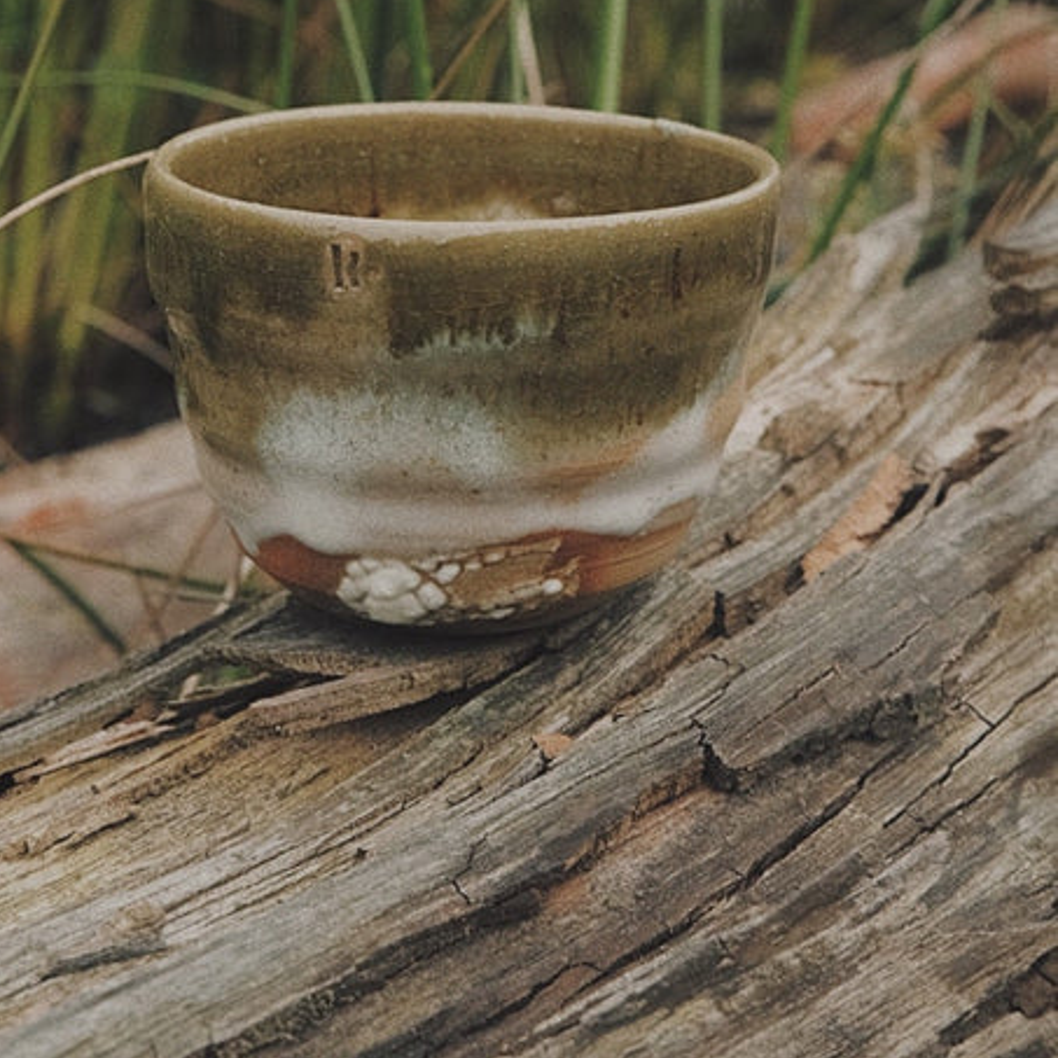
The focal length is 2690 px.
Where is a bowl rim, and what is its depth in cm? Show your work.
Position in the image: (458, 227)
Opposite edges: (150, 166), (776, 171)
Apparent size = √((776 − 150)² + (171 − 166)²) = 626 px
True size ≈ 10.2 cm
Depth = focal length × true size ÷ apparent size = 2690 × 10.2 ÷ 626 = 43.8 cm
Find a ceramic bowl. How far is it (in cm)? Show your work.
Position in the image: (458, 346)
Opposite edges: (173, 342), (743, 346)
Apparent size = √((743 − 173)² + (346 − 342)²) = 570 px
True size ≈ 9.1 cm
Depth = focal length × true size ÷ apparent size = 2690 × 9.1 ÷ 570 = 42.9 cm
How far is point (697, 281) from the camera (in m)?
0.426
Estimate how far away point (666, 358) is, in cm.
42.7
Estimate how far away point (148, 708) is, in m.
0.449
